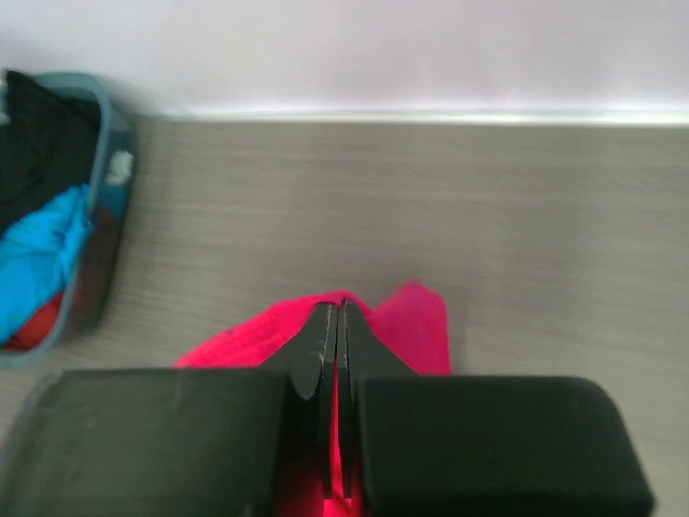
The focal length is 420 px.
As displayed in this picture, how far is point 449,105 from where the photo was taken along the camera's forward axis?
416mm

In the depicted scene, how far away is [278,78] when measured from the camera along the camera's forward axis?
0.430 m

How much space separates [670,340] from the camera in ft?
1.079

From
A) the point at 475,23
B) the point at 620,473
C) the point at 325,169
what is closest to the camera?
the point at 620,473

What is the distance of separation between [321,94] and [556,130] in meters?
0.234

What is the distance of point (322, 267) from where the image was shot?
1.440 ft

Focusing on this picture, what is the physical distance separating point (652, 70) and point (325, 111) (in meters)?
0.298

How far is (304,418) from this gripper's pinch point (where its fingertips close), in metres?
0.101

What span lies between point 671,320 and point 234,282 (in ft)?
1.341

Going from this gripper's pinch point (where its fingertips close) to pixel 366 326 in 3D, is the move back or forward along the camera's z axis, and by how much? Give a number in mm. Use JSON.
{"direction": "back", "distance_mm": 37}

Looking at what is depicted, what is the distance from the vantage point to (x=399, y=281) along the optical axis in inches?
16.10

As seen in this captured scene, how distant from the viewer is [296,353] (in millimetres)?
92

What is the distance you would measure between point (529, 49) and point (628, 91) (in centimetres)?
9.8

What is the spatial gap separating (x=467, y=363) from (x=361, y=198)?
0.192 meters

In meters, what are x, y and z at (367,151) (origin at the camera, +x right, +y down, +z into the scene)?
(0.023, -0.112, 0.445)

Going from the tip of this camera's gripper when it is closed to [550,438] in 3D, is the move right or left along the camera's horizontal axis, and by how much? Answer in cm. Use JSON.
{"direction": "right", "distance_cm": 1.8}

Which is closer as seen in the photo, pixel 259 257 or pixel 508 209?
pixel 508 209

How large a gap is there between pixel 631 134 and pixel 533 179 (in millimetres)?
88

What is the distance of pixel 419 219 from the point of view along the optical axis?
1.358ft

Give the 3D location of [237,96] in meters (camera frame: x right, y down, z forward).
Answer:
(-0.126, -0.187, 0.487)

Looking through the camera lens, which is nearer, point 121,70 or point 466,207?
point 466,207

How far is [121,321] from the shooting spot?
1.692ft

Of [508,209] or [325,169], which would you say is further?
[325,169]

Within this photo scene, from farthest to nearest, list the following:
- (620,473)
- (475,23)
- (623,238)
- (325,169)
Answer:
(325,169) → (623,238) → (475,23) → (620,473)

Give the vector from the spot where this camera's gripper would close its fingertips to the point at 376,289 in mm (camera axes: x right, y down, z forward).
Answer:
(32, 13, 266)

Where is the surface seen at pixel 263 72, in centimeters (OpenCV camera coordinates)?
(-8.4, -18.7, 42.4)

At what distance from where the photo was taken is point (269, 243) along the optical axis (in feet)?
1.525
